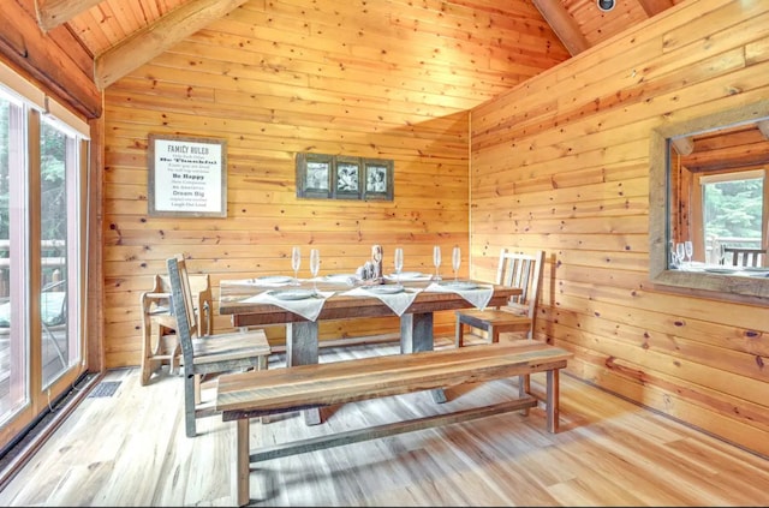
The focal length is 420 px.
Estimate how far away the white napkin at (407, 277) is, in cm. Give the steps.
Edges: (383, 277), (431, 277)
True span ≈ 34.3 cm
Span in pixels = 431 − 383 = 48 px
Depth = focal length × true span ÷ span in pixels = 420 × 34.3 ÷ 48 = 300.1 cm
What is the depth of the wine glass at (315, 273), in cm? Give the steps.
Edges: (316, 249), (316, 293)
True span ≈ 27.1 cm
Span in pixels = 293 − 249 = 44 px
Depth = focal length × true span ÷ span in pixels = 420 × 27.1 ÷ 44 = 258.7 cm
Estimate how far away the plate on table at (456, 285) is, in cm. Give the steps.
Edges: (439, 284), (479, 286)
True span ≈ 25.4 cm
Span in pixels = √((479 − 439)² + (286 − 284)²) = 40 px
Depth = focal length × true span ÷ span in pixels = 420 × 25.4 ÷ 40 = 266.7 cm
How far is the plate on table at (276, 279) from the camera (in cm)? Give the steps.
Edges: (253, 279), (293, 279)
True span ≈ 27.3 cm
Span in pixels = 293 − 253 = 40 px
Depth = focal length × true span ÷ span in pixels = 420 × 27.3 ÷ 40 = 286.6 cm
